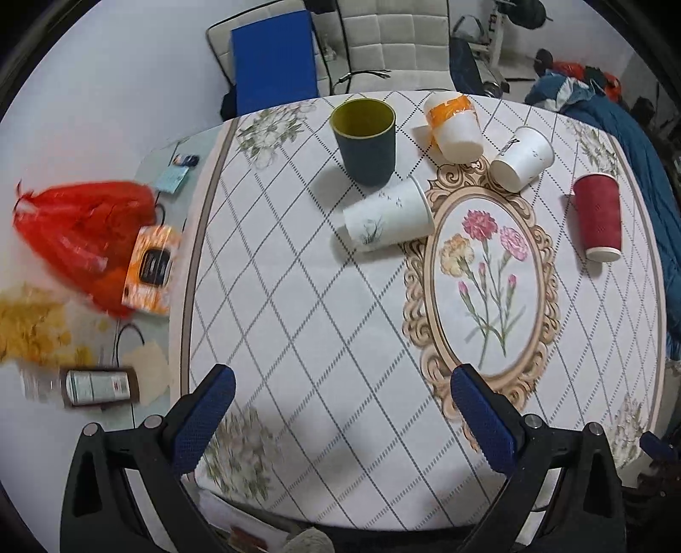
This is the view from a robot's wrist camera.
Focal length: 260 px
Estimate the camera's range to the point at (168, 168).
41.8 centimetres.
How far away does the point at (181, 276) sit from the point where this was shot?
36.2 centimetres.
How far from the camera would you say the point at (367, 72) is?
77.0 centimetres.
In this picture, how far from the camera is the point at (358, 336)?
29.7 centimetres.
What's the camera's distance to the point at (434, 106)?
27.3 centimetres.
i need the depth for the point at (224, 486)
28.3 centimetres.
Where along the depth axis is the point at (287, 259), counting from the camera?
33.3 centimetres.
